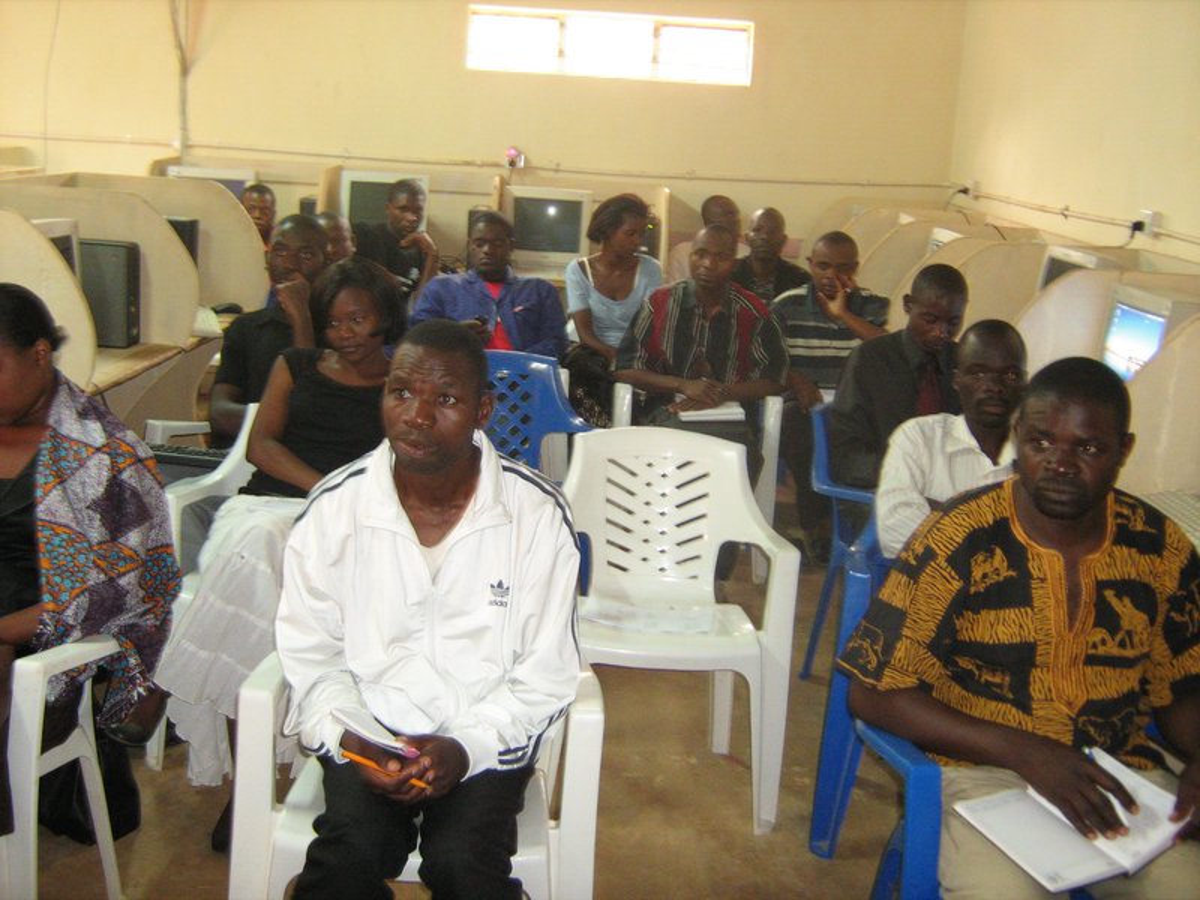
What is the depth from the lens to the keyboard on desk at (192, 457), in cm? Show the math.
Edge pixels: (149, 448), (224, 457)
Physical span across the line of sight ≈ 16.9 cm
Span in pixels = √((224 - 149)² + (457 - 448)²) = 76 px
Focal length ≈ 1140 px
Depth = focal length × physical span / span in pixels = 1140 × 16.9 / 76 = 253.5 cm
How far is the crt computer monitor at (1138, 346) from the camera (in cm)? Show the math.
Edge pixels: (1146, 310), (1123, 378)
Physical span across the line of sight ≈ 19.7 cm
Span in pixels = √((1146 - 1123)² + (378 - 310)²) = 72 px
Depth = focal length × physical span / span in pixels = 1140 × 19.7 / 72 = 311.9 cm
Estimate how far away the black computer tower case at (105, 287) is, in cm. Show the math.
Edge pixels: (109, 240), (109, 348)
Physical span across the line of sight ≈ 34.2 cm
Span in pixels = 348 - 240 = 108 px
Depth = focal length × physical span / span in pixels = 1140 × 34.2 / 108 = 361.0 cm
